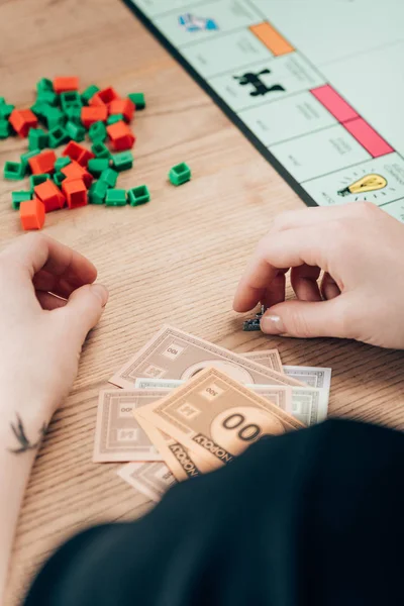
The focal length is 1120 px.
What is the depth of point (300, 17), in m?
0.830
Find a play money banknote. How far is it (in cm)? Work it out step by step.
Pixel: (191, 361)
Edge pixels: (124, 365), (300, 383)
Span in pixels = √((300 − 124)² + (383 − 365)²) = 177 px
Actual span ≈ 9.3 cm
Distance = focal length × actual span / span in pixels = 1120 × 9.3 / 177 = 58.8 cm
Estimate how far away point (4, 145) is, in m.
0.734
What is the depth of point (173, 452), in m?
0.544
